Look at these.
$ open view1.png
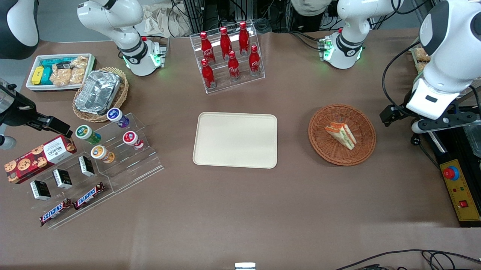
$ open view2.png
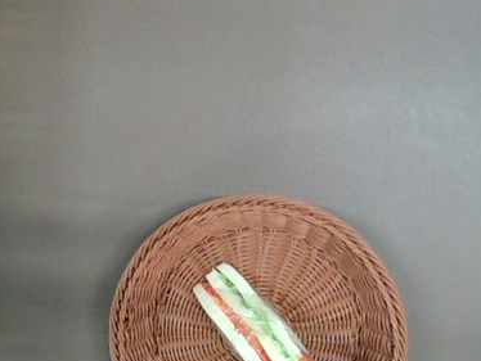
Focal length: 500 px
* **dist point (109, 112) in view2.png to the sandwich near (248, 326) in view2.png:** 26.9 centimeters
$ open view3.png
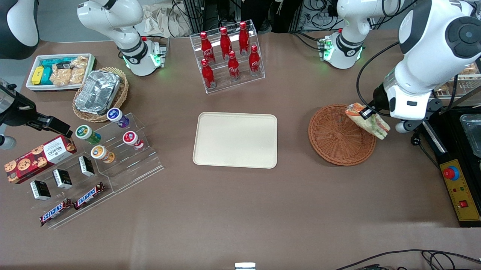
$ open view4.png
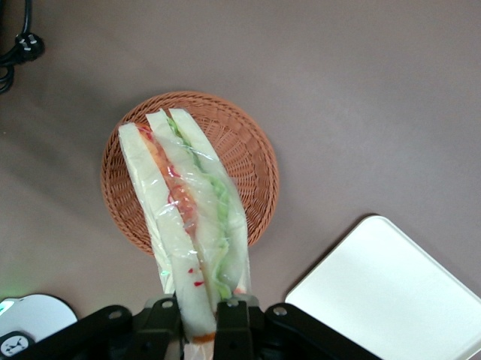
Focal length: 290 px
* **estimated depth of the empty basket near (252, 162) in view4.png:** 50.4 centimeters
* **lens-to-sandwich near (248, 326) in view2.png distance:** 44.6 centimeters
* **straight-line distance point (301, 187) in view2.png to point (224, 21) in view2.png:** 19.0 centimeters
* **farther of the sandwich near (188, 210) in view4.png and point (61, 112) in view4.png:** point (61, 112) in view4.png
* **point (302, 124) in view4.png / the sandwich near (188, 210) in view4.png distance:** 39.8 centimeters
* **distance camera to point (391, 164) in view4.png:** 50.7 centimeters
